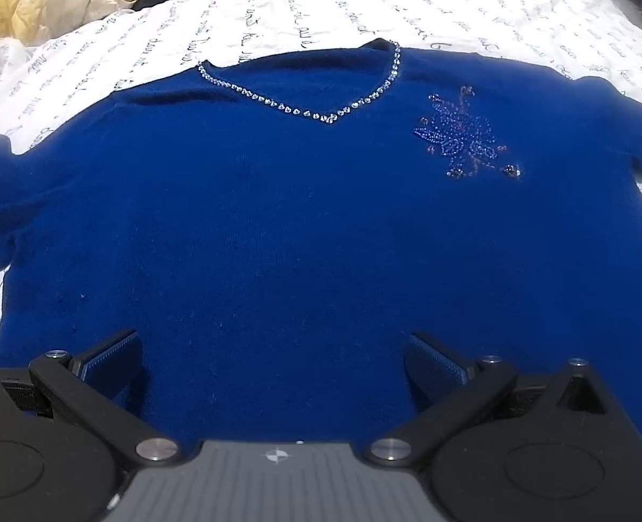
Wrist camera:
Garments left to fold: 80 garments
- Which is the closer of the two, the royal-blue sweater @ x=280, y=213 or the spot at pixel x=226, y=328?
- Closer: the spot at pixel x=226, y=328
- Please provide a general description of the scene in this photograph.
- A blue garment with a sparkling neckline and a beaded decoration is spread out on white fabric printed with dark lettering. The two black jaws of a gripper extend into view from the bottom of the image, with a grey ridged section between them.
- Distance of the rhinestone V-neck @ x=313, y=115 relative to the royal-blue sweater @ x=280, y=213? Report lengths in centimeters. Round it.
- They're about 10 cm apart.
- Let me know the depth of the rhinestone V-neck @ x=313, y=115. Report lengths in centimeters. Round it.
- Roughly 26 cm.
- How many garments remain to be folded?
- 80 garments.
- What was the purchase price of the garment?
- The price of the garment cannot be determined from the photograph.
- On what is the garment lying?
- It is lying on a white fabric printed with dark lettering.
